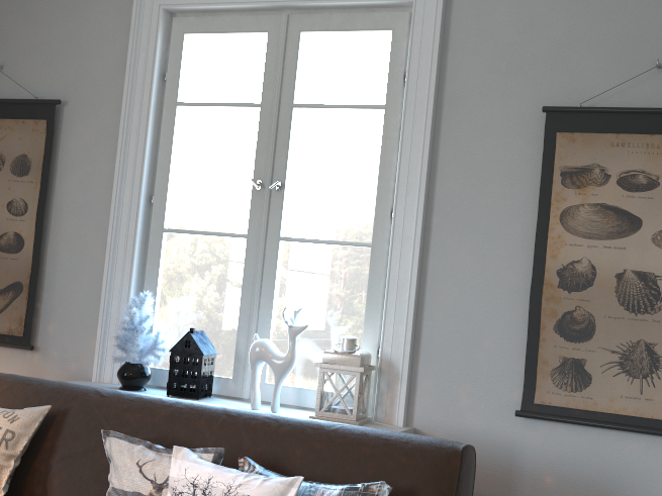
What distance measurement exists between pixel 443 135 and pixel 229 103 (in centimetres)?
99

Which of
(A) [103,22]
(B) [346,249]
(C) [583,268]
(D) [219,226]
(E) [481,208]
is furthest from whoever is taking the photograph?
(A) [103,22]

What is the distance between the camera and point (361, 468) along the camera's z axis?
2796 mm

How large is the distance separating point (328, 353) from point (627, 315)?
3.59 ft

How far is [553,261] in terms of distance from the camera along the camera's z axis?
3.18 m

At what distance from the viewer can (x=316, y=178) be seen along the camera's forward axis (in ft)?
12.1

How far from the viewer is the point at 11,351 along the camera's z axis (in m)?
4.19

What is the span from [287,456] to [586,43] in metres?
1.82

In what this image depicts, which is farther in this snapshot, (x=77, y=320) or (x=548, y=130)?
(x=77, y=320)

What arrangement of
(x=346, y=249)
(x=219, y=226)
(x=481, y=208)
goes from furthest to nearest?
(x=219, y=226) > (x=346, y=249) > (x=481, y=208)

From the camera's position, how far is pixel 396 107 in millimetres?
3570

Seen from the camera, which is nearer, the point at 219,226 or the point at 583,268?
the point at 583,268

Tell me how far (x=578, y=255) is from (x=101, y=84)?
2.27 metres

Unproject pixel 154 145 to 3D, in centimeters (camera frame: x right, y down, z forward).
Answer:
(-78, -45, 402)

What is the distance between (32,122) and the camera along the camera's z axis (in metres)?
4.20

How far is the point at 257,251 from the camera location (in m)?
3.77

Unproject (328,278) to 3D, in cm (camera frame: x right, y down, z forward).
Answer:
(-1, 12, 363)

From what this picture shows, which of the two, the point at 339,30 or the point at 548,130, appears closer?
the point at 548,130

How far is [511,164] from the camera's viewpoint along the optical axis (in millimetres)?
3317

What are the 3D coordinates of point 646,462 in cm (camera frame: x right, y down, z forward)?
(109, 74, 303)

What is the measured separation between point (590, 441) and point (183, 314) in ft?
5.84

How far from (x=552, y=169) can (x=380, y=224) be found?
2.37 ft

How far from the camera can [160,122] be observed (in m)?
4.05
